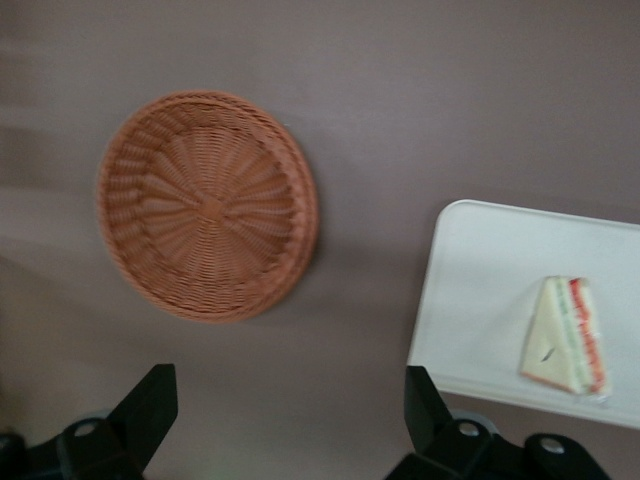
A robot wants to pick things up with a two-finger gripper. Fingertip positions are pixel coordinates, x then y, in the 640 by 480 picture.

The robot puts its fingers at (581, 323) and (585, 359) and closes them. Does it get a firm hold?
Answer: No

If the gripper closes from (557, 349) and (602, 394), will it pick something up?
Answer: No

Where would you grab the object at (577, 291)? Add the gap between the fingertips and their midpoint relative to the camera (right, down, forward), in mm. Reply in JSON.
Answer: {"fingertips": [[563, 343], [604, 338]], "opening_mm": 50, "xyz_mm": [341, 126, 503]}

